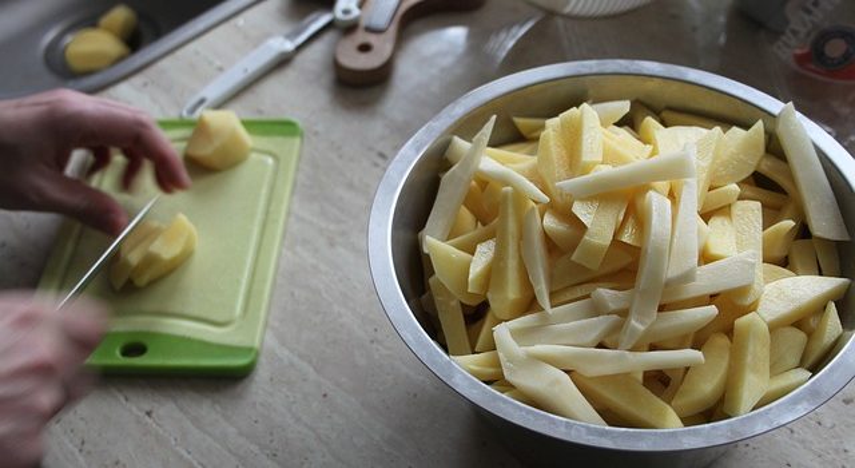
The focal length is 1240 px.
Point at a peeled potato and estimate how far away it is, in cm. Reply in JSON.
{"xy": [166, 252], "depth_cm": 78.1}
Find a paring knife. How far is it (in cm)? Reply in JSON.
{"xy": [257, 64], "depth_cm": 90.3}
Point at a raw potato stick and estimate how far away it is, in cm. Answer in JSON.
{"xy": [612, 359], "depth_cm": 63.1}
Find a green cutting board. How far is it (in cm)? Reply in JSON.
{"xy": [210, 278], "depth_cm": 79.2}
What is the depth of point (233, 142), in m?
0.839
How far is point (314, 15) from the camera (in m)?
0.933
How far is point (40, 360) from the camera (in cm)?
62.7
